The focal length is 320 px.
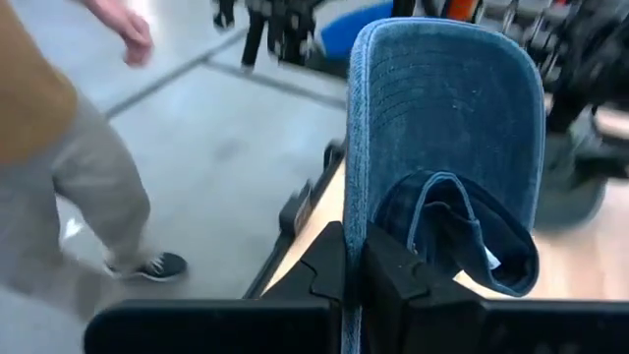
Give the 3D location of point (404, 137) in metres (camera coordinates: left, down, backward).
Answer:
(-0.047, -0.022, -0.167)

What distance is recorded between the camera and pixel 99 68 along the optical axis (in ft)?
7.79

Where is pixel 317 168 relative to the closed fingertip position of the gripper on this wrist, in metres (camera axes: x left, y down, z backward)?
(-0.001, -0.075, -1.612)

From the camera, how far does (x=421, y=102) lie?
0.17 metres

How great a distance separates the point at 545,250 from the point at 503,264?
16.60 inches

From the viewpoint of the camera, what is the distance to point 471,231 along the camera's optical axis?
13.7cm

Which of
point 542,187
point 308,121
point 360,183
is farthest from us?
point 308,121

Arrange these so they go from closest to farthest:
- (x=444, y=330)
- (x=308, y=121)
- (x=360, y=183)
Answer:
(x=444, y=330) → (x=360, y=183) → (x=308, y=121)

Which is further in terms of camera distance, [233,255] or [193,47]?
[193,47]

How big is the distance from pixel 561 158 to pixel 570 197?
0.270ft

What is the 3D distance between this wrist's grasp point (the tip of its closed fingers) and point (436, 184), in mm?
59

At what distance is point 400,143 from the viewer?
0.17 meters

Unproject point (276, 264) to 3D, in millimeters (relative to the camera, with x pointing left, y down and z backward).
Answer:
(55, 120, -449)

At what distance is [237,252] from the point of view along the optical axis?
1362mm

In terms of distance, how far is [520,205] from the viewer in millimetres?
162

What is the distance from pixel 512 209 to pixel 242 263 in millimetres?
1276

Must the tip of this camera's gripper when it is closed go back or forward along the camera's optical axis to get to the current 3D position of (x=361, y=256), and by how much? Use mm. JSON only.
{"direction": "back", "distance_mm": 22}

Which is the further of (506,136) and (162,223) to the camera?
(162,223)

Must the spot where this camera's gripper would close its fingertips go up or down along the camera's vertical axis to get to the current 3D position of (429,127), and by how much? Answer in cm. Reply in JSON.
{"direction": "up", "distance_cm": 4.6}

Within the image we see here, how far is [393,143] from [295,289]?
0.12 meters

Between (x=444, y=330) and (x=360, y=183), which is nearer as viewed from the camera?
(x=444, y=330)

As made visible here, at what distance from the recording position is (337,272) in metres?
0.07

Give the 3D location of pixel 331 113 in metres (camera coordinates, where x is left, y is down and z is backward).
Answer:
(-0.103, -0.426, -2.067)

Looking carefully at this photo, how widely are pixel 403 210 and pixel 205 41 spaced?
3.02 m

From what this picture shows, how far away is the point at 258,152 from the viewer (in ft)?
5.90

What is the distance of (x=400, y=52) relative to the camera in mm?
145

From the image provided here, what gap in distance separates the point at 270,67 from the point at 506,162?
2.49 m
